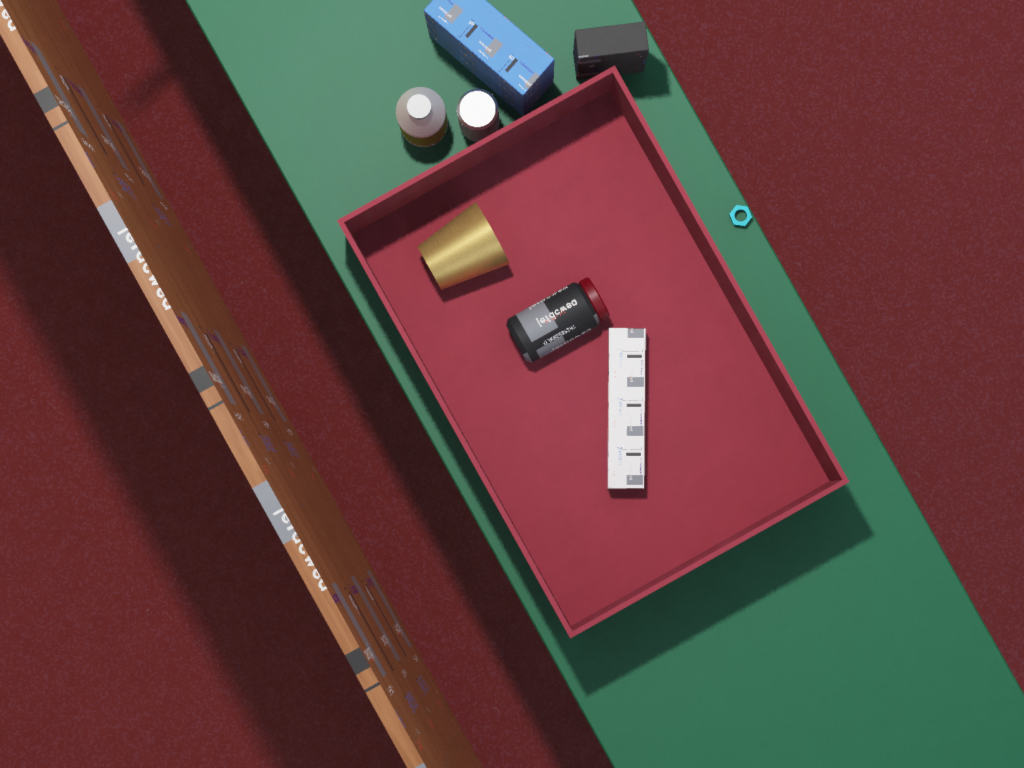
From the viewpoint of this photo, the nut seen at <746, 212> is 3.96 m away.
Measured in 3D, the distance from the surface at <762, 221> to the nut seen at <746, 212> is 0.72 m.
The can seen at <478, 114> is at a depth of 3.85 m.
Between the surface at <762, 221> and the box seen at <610, 49>, the one more in the foreground is the box seen at <610, 49>.
The surface at <673, 416> lies at roughly 3.96 m from the camera.
The distance between the lens and the surface at <380, 121> is 3.98 m.
In camera coordinates, the surface at <655, 557> has a depth of 3.95 m.
Relative to the camera, the surface at <751, 323> sits at a depth of 3.83 m.
